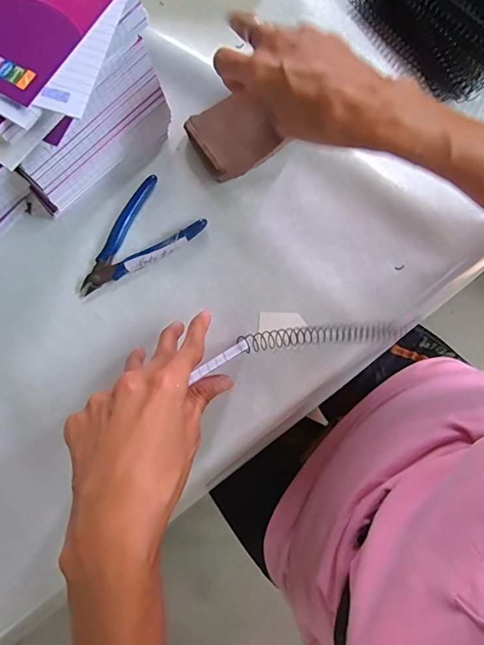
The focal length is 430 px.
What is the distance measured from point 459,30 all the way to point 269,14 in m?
0.186

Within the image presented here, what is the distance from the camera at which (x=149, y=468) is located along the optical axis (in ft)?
0.779

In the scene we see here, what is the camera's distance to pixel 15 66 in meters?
0.264

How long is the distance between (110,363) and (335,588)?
0.849ft

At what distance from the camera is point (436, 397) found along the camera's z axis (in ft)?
1.305

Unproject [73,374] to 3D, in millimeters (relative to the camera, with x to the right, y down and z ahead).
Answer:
(-139, 40, 372)

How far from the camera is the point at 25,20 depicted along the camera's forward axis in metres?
0.269

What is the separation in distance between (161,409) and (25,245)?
23.9 cm

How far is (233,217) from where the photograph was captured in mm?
383

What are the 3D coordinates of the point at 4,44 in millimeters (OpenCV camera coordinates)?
(-147, -176, 266)

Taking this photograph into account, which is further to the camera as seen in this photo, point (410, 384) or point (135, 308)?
point (410, 384)

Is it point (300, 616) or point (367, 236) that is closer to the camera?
point (367, 236)

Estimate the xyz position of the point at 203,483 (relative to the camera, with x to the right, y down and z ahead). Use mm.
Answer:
(-29, 124, 353)

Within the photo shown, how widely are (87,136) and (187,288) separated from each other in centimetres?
14.4

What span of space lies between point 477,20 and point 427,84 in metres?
0.064

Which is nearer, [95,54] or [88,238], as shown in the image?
[95,54]

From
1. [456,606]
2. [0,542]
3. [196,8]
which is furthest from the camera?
[196,8]

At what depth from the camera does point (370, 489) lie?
0.366 m

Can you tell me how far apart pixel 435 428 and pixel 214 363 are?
8.28 inches

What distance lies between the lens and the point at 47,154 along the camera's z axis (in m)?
0.325

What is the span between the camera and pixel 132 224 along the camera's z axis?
386 mm

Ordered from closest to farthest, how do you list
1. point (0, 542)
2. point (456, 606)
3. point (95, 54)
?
point (456, 606) < point (95, 54) < point (0, 542)

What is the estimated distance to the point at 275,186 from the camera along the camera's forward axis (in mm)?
385
